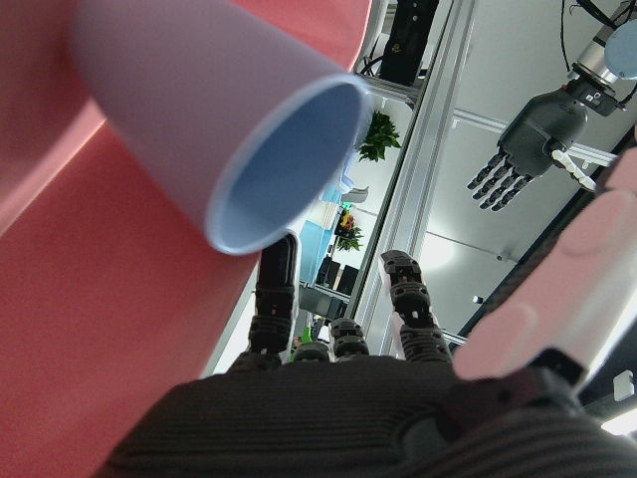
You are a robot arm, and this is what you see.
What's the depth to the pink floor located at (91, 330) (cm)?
14.8 centimeters.
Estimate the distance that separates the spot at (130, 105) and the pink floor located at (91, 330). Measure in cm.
7.7 centimeters.
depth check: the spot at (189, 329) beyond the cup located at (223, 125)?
Yes.
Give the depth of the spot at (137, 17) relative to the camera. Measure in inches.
4.3 inches.
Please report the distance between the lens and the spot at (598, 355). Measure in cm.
7.0 centimeters.
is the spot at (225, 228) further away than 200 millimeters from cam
No.
